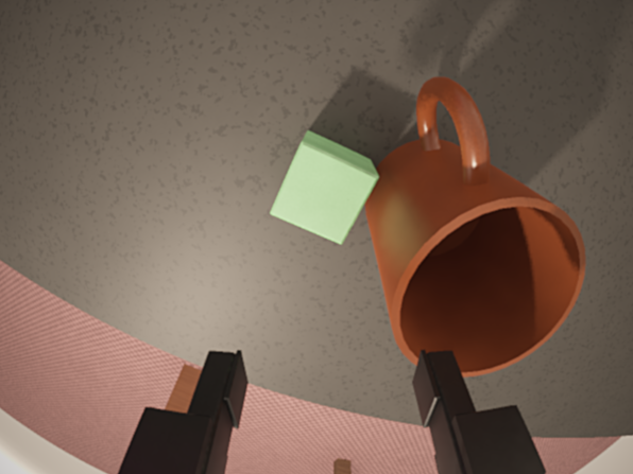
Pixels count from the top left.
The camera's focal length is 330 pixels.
estimated 3D distance, the mug at [481, 263] to the spot at pixel [614, 92] (cm): 16.7
the spot at pixel [70, 106] observed depth (cm): 17.7
camera range to the mug at [481, 263] (cm): 17.8
the cube at [325, 188] observed depth (cm): 15.7
far object the spot at pixel [342, 428] vs the spot at pixel [545, 122]: spot at pixel [342, 428]
